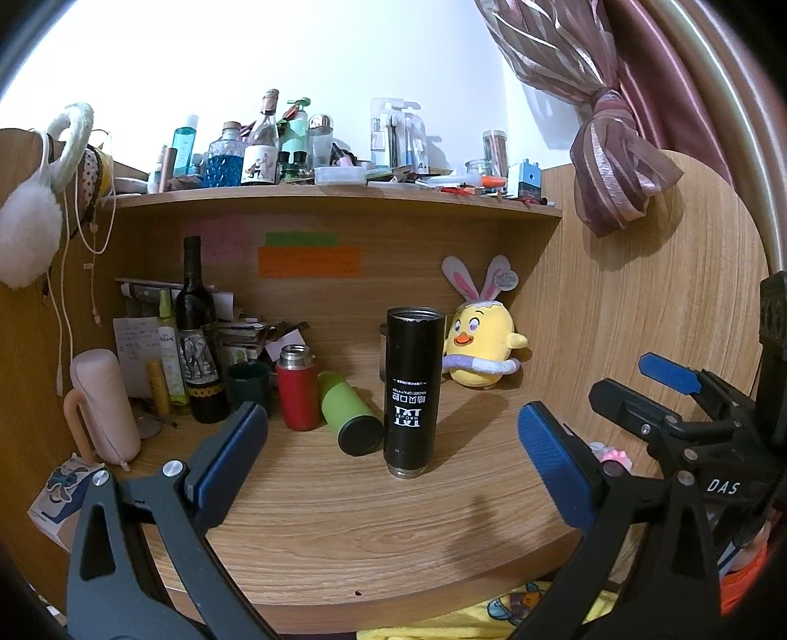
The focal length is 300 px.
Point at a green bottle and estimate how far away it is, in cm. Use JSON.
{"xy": [350, 412], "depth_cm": 38.9}
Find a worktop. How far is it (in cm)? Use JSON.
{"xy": [374, 532], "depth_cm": 25.6}
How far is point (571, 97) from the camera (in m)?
0.352
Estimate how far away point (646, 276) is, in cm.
29.6
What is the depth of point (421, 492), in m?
0.320
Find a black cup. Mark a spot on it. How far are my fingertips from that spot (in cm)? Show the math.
Where the fingertips would meet: pixel (391, 399), depth: about 13.1 cm
Black cup: pixel (411, 389), depth: about 31.1 cm
Ahead = object depth - fingertip depth = 31.1 - 13.1 = 18.0 cm
Right of the fingertips: about 2.1 cm
Down from the fingertips: about 3.8 cm
Total distance = sqrt(ahead^2 + right^2 + down^2) = sqrt(18.0^2 + 2.1^2 + 3.8^2) = 18.5 cm
